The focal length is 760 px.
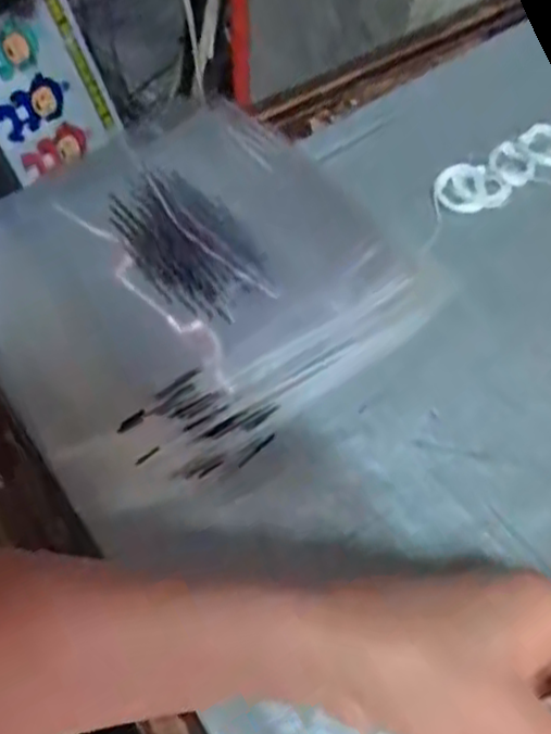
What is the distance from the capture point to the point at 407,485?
16.29 inches

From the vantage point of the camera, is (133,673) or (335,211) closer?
(133,673)

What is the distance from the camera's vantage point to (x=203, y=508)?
394mm

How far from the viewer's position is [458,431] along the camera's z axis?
434mm

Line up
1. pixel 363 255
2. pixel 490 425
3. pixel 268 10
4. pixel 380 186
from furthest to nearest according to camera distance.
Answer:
pixel 268 10 → pixel 380 186 → pixel 363 255 → pixel 490 425

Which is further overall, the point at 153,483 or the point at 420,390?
the point at 420,390

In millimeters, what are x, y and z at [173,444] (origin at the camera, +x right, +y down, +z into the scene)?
(-54, 41, 408)

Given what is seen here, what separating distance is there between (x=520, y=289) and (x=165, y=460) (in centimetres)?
25.4

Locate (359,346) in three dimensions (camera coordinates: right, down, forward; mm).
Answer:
(49, -12, 450)

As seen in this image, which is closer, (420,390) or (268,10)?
(420,390)

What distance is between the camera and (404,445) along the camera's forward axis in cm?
42.8

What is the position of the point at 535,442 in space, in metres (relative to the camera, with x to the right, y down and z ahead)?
(0.144, 0.042, 0.428)

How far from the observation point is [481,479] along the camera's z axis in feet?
1.367

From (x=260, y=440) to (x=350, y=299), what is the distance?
106 millimetres

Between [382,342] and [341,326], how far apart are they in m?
0.026

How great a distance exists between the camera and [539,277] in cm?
50.0

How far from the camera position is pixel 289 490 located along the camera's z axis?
0.405 meters

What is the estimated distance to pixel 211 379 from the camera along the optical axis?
1.405 feet

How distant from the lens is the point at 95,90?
4.053ft

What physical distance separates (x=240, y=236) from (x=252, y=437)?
5.65 inches

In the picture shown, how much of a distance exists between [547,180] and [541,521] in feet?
0.884

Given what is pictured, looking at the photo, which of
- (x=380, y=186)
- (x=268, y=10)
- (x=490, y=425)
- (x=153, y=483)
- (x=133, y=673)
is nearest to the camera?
(x=133, y=673)

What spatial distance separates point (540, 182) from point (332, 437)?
26.5cm
